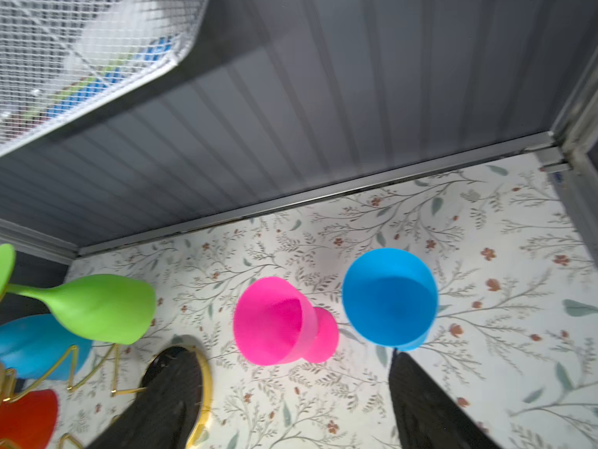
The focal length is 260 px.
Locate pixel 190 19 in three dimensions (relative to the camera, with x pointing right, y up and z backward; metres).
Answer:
(-0.081, 0.143, -0.190)

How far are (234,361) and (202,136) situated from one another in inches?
14.00

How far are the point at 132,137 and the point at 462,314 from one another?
54.8 cm

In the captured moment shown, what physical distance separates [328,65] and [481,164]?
28.6 cm

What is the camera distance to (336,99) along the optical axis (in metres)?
0.363

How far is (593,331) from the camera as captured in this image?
0.983 ft

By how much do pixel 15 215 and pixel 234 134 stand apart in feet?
2.104

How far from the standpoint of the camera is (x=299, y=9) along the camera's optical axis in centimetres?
26.9

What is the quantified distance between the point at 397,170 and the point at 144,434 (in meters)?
0.492

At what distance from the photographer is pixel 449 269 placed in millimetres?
377

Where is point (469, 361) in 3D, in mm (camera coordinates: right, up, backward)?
(210, -157, -330)

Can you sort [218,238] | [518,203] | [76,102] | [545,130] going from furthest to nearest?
[218,238] → [545,130] → [518,203] → [76,102]

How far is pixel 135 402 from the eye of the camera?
2.79 inches

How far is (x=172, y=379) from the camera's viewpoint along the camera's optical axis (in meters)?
0.079

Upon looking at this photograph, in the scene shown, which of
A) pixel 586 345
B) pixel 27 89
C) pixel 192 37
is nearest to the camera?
pixel 192 37

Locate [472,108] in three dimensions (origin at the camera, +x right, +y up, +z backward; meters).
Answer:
(0.251, 0.158, -0.381)

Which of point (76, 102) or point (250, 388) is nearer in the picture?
point (76, 102)

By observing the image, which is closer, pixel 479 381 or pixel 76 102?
pixel 76 102

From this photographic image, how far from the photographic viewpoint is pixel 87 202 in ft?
1.927

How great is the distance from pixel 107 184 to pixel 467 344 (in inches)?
26.54

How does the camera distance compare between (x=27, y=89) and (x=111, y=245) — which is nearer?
(x=27, y=89)

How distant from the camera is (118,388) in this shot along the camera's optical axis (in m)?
0.521

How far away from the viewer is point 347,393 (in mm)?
367
